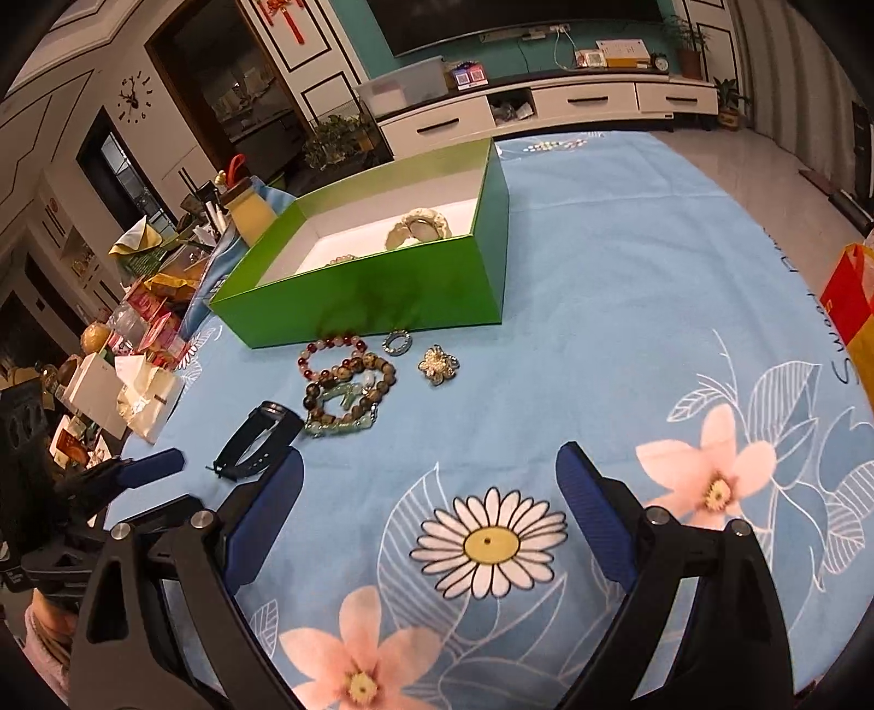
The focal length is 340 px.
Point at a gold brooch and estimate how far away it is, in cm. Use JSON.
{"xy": [438, 366], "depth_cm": 21.0}
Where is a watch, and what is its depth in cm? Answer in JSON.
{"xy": [271, 415], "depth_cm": 22.3}
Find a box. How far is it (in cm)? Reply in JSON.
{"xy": [283, 294], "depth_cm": 24.6}
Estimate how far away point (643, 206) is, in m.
0.256
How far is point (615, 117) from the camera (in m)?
1.275
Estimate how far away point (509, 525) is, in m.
0.147
